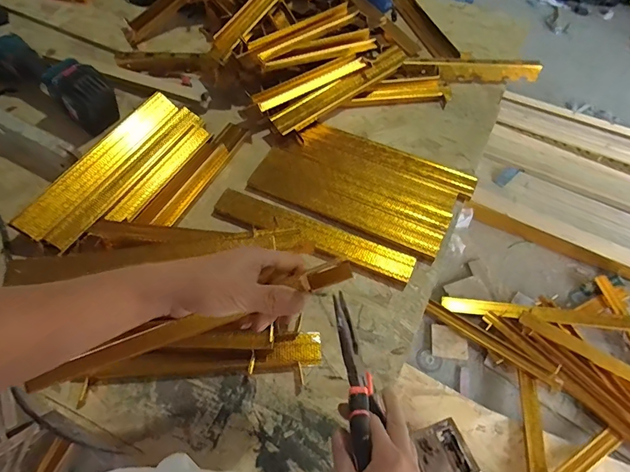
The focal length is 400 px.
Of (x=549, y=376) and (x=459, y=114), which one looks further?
(x=549, y=376)

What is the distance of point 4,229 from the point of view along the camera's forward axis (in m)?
0.698

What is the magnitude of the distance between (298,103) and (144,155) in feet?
1.022

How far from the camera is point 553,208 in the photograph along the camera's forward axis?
153.4 cm

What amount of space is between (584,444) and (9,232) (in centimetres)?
157.6

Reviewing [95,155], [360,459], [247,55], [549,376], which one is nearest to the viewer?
[360,459]

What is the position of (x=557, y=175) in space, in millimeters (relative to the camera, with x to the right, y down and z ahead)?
(1093, -273, 1819)

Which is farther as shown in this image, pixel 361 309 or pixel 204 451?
pixel 361 309

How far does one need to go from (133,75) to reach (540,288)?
151.8cm

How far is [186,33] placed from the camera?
3.233 ft

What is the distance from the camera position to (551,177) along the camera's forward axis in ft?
5.923

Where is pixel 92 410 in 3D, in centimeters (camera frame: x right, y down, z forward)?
(-30.6, 24.0, 55.3)

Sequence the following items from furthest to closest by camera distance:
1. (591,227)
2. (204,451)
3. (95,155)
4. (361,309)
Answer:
(591,227) > (95,155) > (361,309) > (204,451)

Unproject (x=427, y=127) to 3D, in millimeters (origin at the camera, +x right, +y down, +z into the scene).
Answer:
(228, -221, 818)

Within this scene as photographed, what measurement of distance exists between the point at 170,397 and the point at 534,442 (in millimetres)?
1158

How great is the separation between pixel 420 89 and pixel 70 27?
92.4 centimetres

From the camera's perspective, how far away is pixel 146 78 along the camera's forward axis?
2.920ft

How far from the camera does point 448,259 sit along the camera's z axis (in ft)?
5.140

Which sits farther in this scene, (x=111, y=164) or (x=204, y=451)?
(x=111, y=164)

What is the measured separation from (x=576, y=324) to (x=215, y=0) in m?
1.521

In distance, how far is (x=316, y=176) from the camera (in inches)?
29.52

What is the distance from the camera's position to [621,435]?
123.4 centimetres

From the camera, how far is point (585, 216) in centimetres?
150.9
